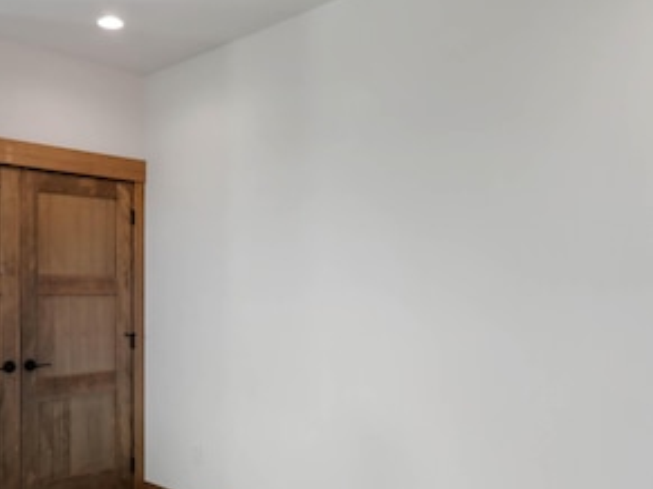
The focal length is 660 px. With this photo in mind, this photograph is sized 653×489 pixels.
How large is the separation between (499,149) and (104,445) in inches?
113

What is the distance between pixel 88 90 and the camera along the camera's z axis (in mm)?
3978

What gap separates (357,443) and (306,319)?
0.66m

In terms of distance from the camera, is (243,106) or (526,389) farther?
(243,106)

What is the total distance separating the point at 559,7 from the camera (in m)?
2.64

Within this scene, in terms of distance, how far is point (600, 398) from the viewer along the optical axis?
2428 mm

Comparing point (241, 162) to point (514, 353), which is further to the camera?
point (241, 162)

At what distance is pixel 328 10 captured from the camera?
132 inches

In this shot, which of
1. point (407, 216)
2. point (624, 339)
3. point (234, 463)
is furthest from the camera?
point (234, 463)

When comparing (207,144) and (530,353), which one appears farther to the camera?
(207,144)

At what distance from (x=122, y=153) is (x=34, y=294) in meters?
1.08

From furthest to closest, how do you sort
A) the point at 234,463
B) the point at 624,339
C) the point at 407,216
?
the point at 234,463 > the point at 407,216 > the point at 624,339

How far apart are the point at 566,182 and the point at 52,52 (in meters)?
2.89

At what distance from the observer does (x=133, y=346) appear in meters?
4.14

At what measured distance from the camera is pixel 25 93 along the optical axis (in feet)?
12.0

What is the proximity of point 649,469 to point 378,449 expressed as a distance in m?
1.08

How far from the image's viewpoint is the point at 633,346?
2.37m

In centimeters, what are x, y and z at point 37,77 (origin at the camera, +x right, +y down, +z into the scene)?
(-167, -95, 372)

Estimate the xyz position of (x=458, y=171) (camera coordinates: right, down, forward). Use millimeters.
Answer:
(518, -283, 2844)

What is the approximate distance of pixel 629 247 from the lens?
2.41 m

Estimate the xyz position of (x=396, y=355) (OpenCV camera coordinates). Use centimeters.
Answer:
(29, 50, 296)

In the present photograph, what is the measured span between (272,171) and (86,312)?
58.1 inches

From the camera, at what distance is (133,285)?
417 centimetres
